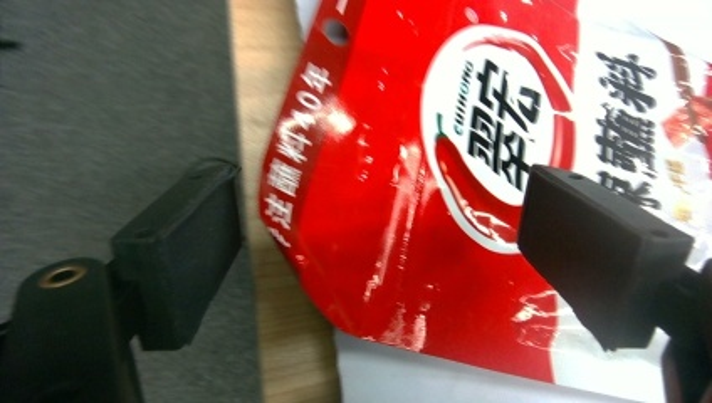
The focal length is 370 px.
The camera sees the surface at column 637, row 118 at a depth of 14 cm.
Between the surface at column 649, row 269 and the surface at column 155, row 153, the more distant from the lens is the surface at column 155, row 153.
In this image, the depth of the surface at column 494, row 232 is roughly 12 cm.
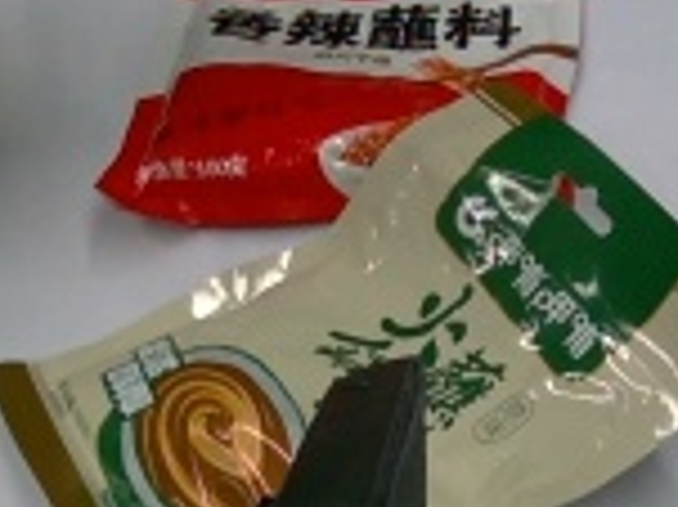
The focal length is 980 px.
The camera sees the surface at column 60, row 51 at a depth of 40 cm.
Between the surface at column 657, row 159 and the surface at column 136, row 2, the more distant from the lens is the surface at column 136, row 2.
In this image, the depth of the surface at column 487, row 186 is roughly 27 cm.
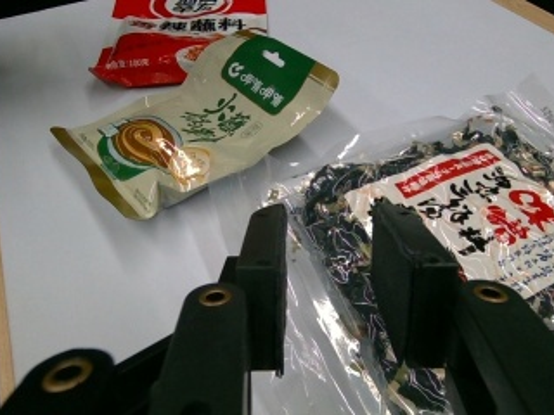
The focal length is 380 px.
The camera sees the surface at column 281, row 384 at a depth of 18 cm.
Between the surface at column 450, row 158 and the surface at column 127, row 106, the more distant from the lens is the surface at column 127, row 106.
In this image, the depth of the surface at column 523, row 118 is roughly 28 cm.
